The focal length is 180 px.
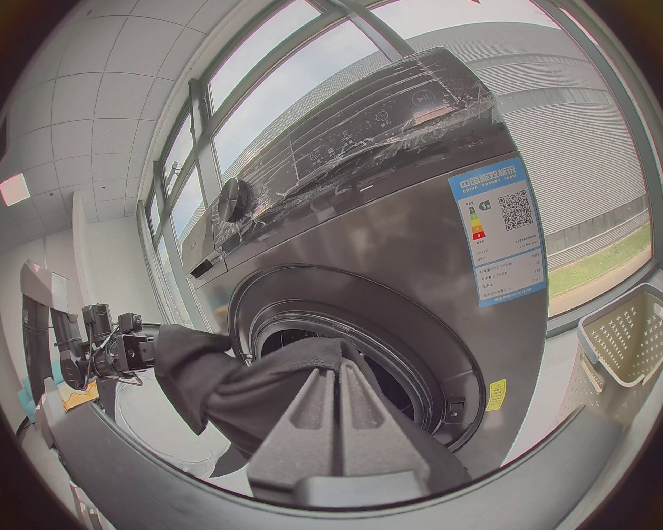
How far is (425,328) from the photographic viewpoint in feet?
0.495

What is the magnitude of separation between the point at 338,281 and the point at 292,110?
1.135m

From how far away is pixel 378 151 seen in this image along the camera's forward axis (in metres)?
0.123

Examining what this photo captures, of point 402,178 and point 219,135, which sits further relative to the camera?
point 219,135

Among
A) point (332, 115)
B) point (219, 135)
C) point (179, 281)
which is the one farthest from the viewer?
point (179, 281)

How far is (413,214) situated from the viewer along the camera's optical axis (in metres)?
0.131

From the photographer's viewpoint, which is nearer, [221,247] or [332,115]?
[332,115]

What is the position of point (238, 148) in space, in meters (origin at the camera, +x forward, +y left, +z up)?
(1.062, 0.667, 0.832)

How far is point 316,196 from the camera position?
0.158 m

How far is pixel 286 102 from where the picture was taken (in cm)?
82.4

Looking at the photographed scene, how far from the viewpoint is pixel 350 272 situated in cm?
16.9

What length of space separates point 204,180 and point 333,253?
58.45 inches

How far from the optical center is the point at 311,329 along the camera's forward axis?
0.702 feet

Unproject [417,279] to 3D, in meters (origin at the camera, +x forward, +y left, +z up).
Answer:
(0.142, -0.072, -0.012)

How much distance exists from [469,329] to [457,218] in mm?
97

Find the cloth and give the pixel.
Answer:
(228,393)

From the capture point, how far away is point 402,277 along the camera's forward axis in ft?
0.486

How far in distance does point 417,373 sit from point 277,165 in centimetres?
27.4
